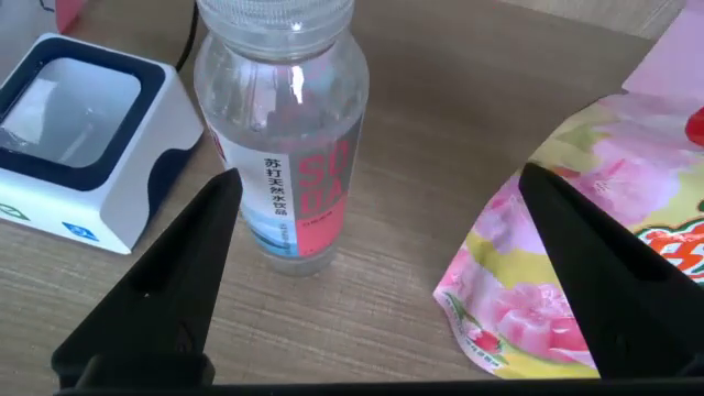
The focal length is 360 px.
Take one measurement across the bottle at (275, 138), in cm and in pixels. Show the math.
Real size ≈ 5.0 cm
Opposite edges: (212, 138), (359, 138)
Size in pixels = 359 - 212 = 147 px
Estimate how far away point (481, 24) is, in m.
0.388
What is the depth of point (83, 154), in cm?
20.4
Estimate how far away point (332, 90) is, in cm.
10.6
